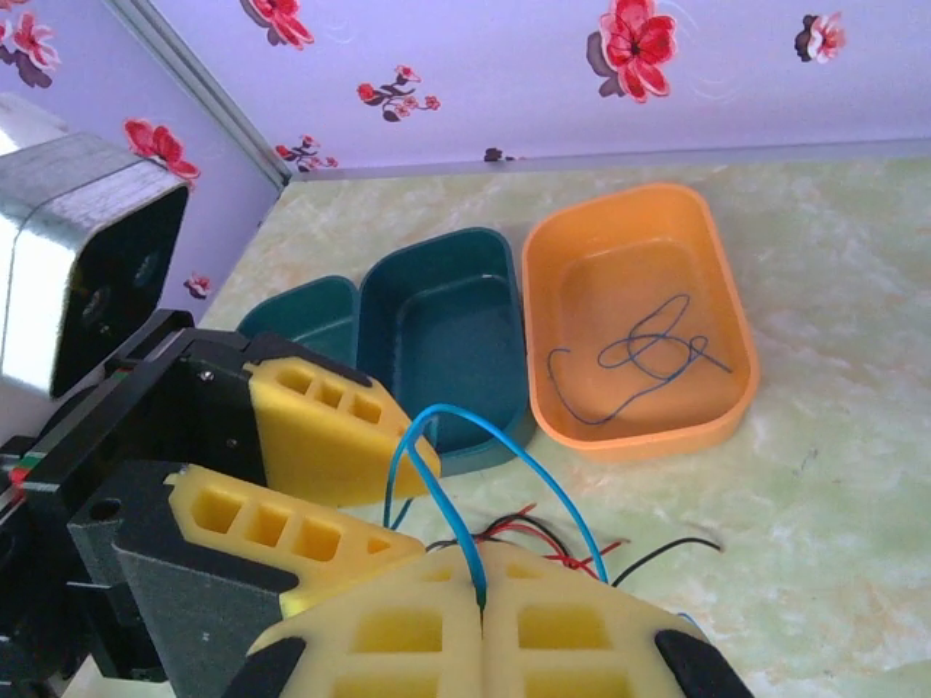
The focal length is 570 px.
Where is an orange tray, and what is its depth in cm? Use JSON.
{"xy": [626, 268], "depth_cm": 54.5}
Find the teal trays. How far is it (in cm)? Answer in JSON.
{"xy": [445, 327], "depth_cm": 59.8}
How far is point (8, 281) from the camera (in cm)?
10.6
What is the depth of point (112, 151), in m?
0.122
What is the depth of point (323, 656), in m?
0.060
